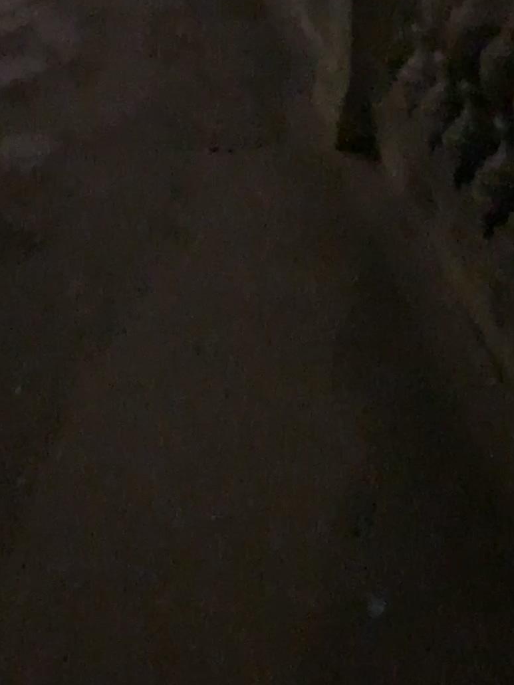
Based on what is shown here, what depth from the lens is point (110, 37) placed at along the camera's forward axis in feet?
15.2

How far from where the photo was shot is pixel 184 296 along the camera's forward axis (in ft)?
8.69

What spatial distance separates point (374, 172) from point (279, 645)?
192 centimetres

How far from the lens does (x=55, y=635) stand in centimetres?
173

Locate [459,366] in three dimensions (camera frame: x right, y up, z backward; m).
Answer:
(0.44, -0.05, -2.33)

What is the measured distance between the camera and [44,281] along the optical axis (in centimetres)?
276

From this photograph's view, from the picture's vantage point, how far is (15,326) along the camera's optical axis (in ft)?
8.43

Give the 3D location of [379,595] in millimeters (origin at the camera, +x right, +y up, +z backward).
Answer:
(202, -417, -1753)

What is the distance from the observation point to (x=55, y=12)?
4988mm

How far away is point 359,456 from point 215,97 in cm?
223

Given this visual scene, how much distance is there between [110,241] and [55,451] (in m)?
0.93

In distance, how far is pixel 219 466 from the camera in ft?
6.78

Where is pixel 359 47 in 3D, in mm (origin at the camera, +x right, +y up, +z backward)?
(319, 919, -3304)

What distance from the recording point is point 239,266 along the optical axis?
9.11 feet

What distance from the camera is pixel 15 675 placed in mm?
1660
